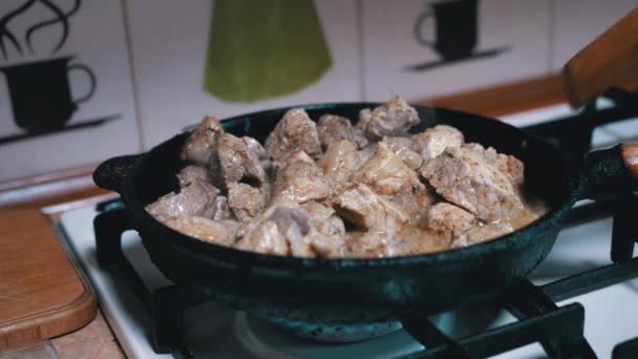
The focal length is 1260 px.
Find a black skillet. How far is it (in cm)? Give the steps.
Position in the image: (362, 275)
Opposite edges: (148, 246), (631, 183)
Span in the image = sqrt((631 - 148)**2 + (246 - 183)**2) = 487 px
Actual span ~ 28.2 cm
Distance from the camera = focal length * actual span / span in the image = 1260 * 28.2 / 487 = 73.0 cm
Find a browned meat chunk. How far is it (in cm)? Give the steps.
Position in the image: (473, 184)
Opposite edges: (430, 160), (520, 211)
Span in the image = sqrt((520 - 430)**2 + (211 - 160)**2) = 103 px
Actual span ~ 6.8 cm
Distance from the camera = focal length * actual span / span in the image = 1260 * 6.8 / 103 = 83.2 cm
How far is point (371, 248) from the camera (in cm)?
75.6
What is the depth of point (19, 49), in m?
1.002
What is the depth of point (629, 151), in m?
0.806
